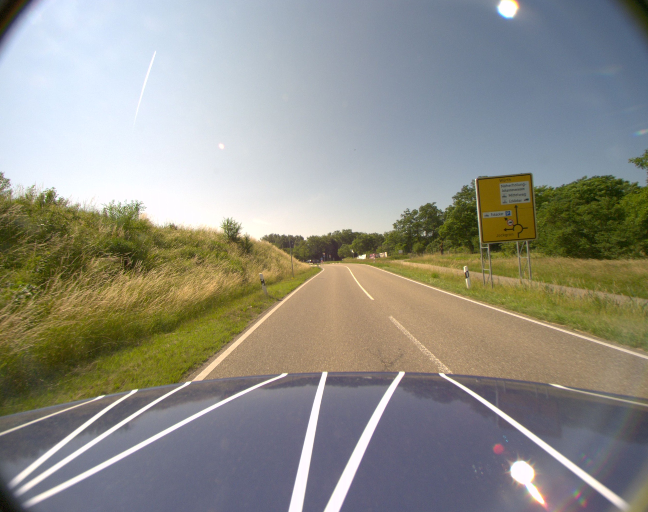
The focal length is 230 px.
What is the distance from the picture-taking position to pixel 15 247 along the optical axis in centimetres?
633

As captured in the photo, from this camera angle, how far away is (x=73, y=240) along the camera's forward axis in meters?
7.44

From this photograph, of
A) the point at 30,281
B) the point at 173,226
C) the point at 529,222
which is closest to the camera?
the point at 30,281

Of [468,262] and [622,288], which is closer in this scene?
[622,288]

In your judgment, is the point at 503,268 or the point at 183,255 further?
the point at 503,268

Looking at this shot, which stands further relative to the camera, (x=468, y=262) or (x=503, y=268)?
(x=468, y=262)

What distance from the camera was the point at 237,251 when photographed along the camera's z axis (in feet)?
60.7

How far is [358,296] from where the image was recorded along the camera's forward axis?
9373mm

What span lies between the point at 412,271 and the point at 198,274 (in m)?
16.1

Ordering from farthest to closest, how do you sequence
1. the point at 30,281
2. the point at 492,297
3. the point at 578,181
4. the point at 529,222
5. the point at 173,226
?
the point at 578,181
the point at 173,226
the point at 529,222
the point at 492,297
the point at 30,281

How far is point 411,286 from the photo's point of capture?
11.4 metres

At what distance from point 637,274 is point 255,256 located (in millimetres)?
25126

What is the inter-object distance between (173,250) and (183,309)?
23.5 ft

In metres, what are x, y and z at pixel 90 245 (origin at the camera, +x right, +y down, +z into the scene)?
(-7.78, -0.43, 7.56)

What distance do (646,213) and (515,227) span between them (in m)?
18.1

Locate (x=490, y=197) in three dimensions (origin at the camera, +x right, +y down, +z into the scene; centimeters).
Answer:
(716, -263, 985)

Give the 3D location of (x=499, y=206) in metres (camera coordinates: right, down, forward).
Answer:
(7.51, -2.23, 9.82)

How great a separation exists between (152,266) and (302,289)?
248 inches

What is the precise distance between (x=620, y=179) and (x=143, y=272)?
8817cm

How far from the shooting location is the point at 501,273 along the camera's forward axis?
1929 cm

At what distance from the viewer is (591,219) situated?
19936 millimetres

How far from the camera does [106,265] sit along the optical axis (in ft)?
22.2

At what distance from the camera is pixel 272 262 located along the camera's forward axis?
23.2m
